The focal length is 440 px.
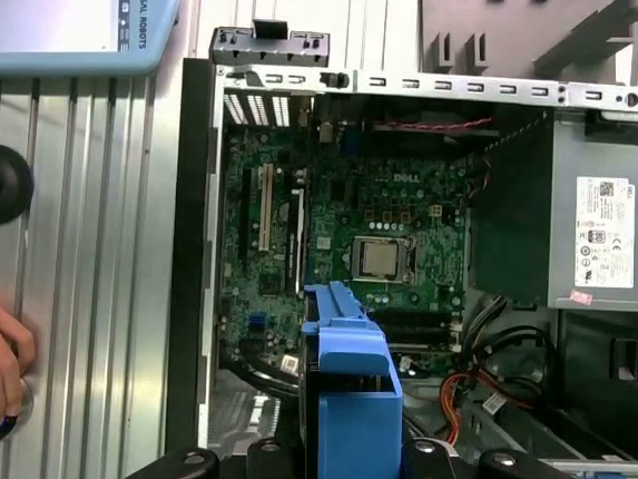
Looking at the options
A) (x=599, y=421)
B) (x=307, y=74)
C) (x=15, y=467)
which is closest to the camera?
(x=307, y=74)

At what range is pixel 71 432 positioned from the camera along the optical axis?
0.448m

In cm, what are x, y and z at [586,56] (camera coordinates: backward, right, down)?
(-45.6, 27.7, -19.0)

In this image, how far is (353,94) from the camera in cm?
29.5

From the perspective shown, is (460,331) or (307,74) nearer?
(307,74)

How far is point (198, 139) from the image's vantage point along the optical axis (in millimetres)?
285

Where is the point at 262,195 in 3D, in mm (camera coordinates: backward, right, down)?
(-428, -55, -43)

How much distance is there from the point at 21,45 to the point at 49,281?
0.234 metres

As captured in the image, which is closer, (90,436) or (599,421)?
(599,421)

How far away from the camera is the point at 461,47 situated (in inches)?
18.20

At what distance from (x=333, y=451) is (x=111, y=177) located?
1.398 ft

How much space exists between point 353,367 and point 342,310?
0.032 metres

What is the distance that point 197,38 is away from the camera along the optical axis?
1.506 ft

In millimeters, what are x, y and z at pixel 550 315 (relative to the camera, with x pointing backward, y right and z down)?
(-461, 243, 80)

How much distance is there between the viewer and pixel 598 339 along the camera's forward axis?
0.398 meters

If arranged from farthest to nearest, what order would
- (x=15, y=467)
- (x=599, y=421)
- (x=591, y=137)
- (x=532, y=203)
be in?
(x=15, y=467)
(x=599, y=421)
(x=532, y=203)
(x=591, y=137)

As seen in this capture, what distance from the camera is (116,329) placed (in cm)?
45.1

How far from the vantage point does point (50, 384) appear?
448 mm

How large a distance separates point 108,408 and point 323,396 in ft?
1.411

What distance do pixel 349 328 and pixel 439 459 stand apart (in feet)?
0.127

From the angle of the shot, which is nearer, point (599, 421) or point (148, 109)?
point (599, 421)

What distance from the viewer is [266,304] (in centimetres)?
44.0

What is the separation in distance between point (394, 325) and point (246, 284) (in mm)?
153
